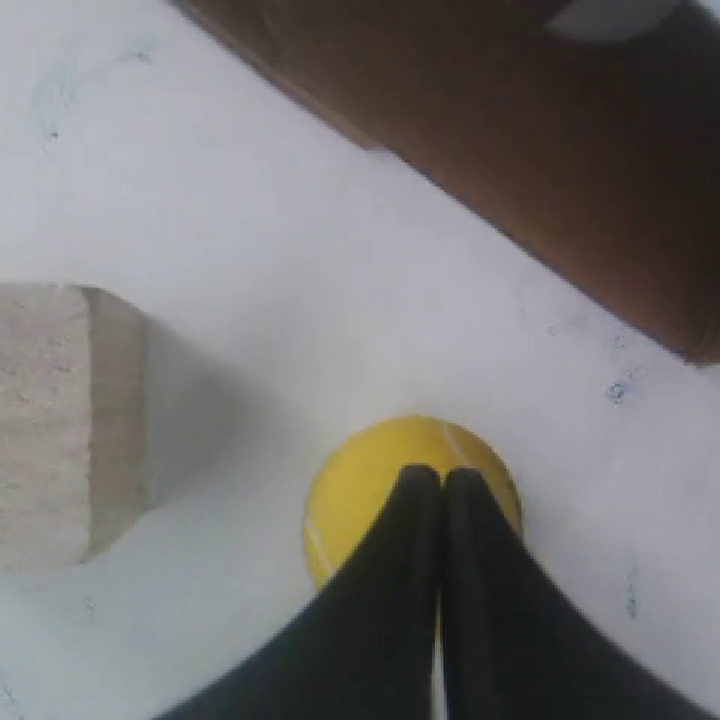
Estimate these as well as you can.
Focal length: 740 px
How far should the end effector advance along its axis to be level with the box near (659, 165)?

5.9 in

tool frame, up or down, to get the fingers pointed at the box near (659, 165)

up

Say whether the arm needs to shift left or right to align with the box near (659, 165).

right

